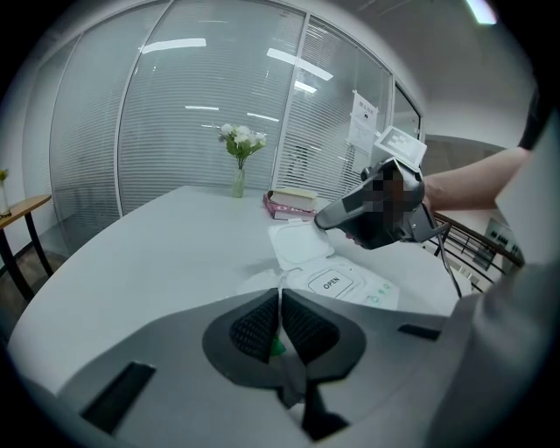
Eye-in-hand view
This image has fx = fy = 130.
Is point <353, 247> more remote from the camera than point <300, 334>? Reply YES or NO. YES
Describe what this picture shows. A gripper's view of a white table where a person is holding a dark handheld gripper device over an open white case, with books and a vase of flowers behind it.
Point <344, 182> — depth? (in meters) 1.038 m
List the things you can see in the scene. There are black gripper fingers, a white table, an open white case, a handheld gripper device, a person's arm, stacked books, a vase of white flowers, a small wooden table and glass partitions with blinds.
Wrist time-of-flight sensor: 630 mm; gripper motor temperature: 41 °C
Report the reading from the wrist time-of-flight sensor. The wrist time-of-flight sensor reads 630 mm.
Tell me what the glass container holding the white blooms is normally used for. Holding cut flowers
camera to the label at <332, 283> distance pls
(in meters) 0.133 m
